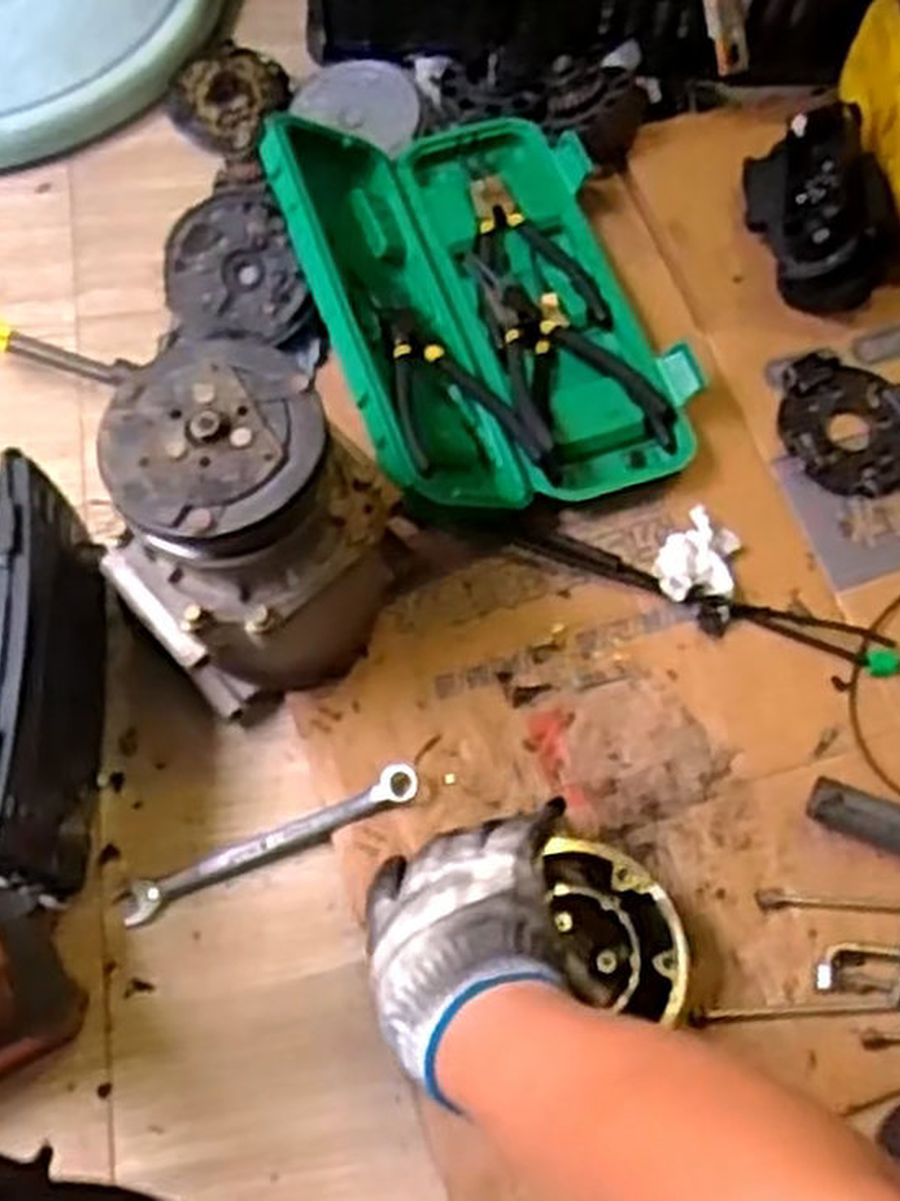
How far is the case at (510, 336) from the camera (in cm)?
79.1
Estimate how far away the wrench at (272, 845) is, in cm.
69.3
